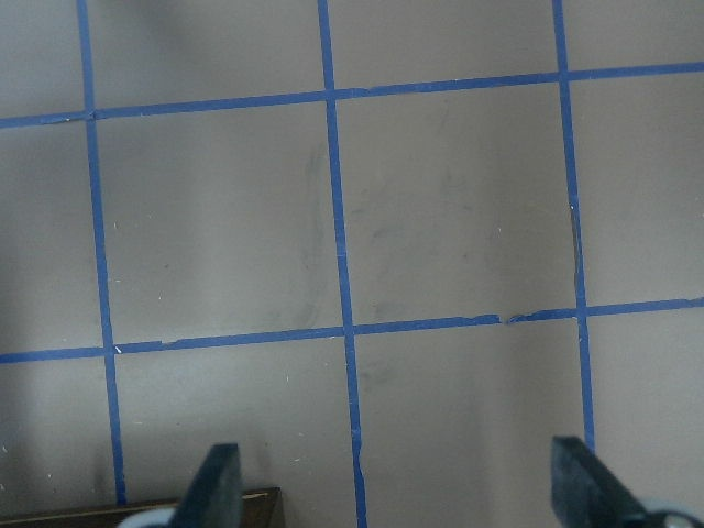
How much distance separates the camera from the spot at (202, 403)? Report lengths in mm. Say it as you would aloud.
five hundred eighteen millimetres
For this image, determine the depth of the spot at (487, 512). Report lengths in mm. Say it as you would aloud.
five hundred twenty-three millimetres
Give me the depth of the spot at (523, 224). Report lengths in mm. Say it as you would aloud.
five hundred eighteen millimetres
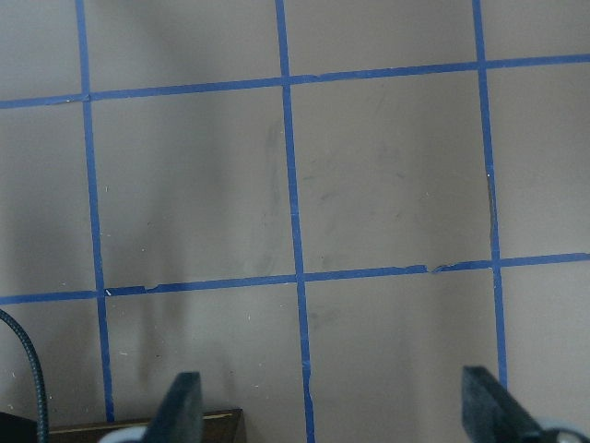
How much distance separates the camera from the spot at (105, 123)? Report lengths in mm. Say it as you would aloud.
five hundred sixteen millimetres
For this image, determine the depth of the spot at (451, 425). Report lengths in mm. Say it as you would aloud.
five hundred twenty-two millimetres
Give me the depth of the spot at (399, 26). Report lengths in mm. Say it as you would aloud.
five hundred thirteen millimetres
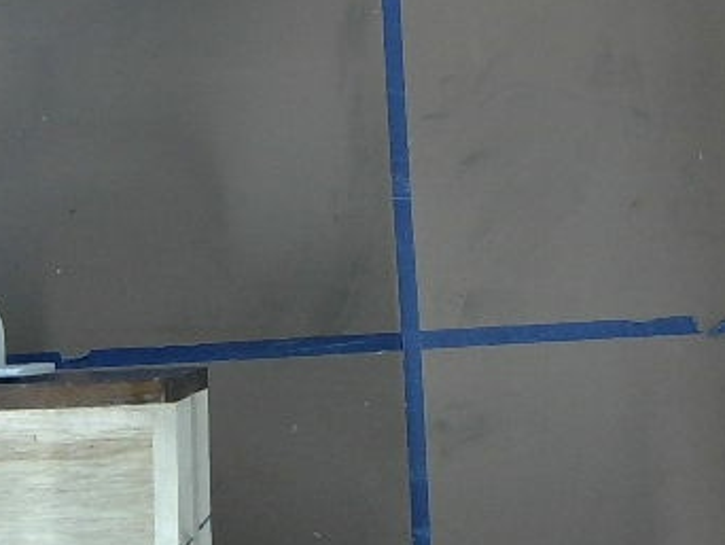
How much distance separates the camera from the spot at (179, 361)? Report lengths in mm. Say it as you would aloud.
five hundred thirty-six millimetres
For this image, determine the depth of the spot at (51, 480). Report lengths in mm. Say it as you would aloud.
four hundred twenty-three millimetres
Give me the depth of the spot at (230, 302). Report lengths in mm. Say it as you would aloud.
five hundred thirty-three millimetres
